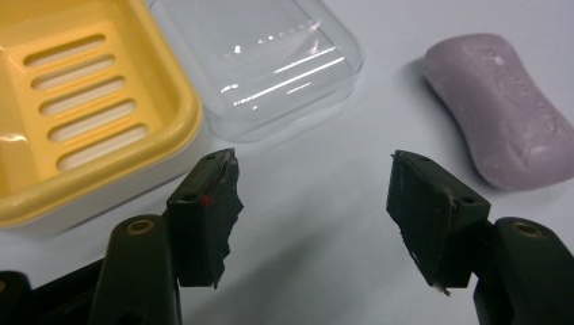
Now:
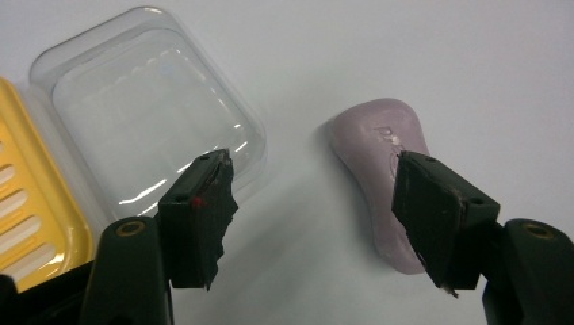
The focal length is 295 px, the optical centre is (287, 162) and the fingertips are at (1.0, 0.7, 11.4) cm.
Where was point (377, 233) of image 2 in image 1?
[476, 149]
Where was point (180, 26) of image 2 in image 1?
out of view
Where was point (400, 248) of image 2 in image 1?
[510, 157]
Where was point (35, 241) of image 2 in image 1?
[130, 120]
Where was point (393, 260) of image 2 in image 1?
[500, 171]
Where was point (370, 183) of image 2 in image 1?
[464, 104]
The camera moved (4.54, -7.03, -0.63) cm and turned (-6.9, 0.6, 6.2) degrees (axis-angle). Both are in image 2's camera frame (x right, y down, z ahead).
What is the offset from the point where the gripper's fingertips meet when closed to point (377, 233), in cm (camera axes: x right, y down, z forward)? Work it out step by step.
Same point in image 1: (476, 149)
Lens distortion: small
Without the rotation = (476, 149) rotated by (6.9, -0.6, -6.2) degrees = (470, 93)
Parallax in y = 93 - 233 = -140 px
Pixels from centre = 93 - 162 = -69 px
Depth = (focal length · move down - pixels from centre · move ahead) / parallax = (295 · (-7.03) - (-69) · (-0.63)) / (-140) = (-2073.85 - 43.47) / (-140) = -2117.32 / (-140) = 15.1 cm
Right of the camera = (x - centre x) · depth / focal length = (377 - 287) · 15.1 / 295 = 4.6 cm
Down from the camera = (y - centre y) · depth / focal length = (233 - 162) · 15.1 / 295 = 3.6 cm
Offset = (right, down, depth) - fingertips = (4.6, 3.6, 15.1) - (1.0, 0.7, 11.4) = (3.6, 2.9, 3.7) cm
If I closed now, would that point be between the fingertips? no
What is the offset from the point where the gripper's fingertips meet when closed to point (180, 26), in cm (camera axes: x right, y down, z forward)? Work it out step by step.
Same point in image 1: out of view, so can't triangulate
Estimated depth ≈ 20.7 cm
Right of the camera ≈ -7.5 cm
Down from the camera ≈ -9.7 cm
Offset = (right, down, depth) - fingertips = (-7.5, -9.7, 20.7) - (1.0, 0.7, 11.4) = (-8.5, -10.4, 9.3) cm
If I closed now, would that point be between the fingertips? no
